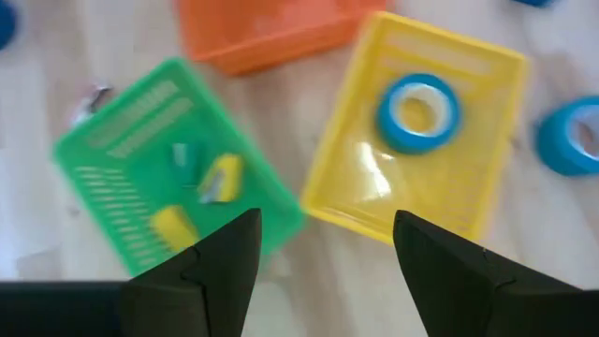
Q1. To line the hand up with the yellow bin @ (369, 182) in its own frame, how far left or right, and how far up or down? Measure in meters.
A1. right 0.046 and down 0.041

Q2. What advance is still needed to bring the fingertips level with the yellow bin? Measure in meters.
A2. 0.136

